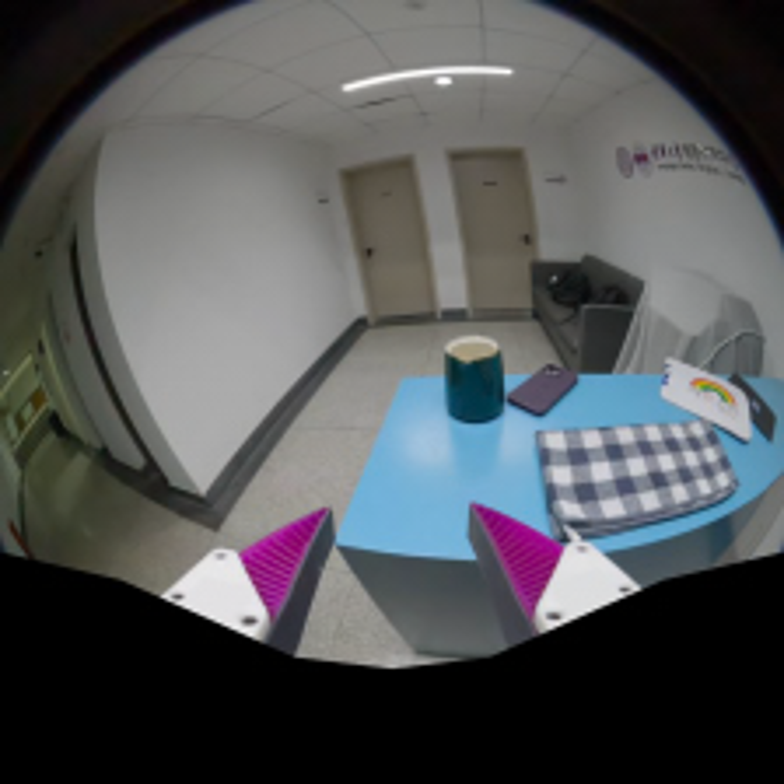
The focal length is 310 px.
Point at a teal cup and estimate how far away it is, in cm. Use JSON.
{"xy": [470, 376], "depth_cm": 46.2}
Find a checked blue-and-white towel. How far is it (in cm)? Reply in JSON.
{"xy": [635, 474], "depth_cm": 30.7}
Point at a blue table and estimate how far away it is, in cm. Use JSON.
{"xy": [439, 474], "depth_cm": 42.2}
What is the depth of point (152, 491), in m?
1.651
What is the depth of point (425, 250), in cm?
356.6
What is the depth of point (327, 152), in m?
3.002
